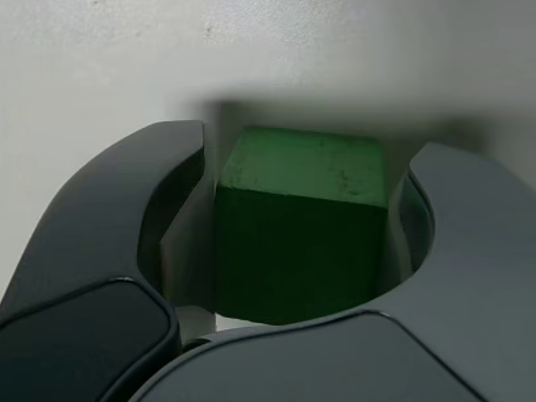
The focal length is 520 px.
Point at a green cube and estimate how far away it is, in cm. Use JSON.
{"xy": [300, 201], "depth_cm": 11.1}
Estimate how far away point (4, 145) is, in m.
0.176
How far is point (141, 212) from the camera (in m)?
0.088
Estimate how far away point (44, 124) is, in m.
0.168
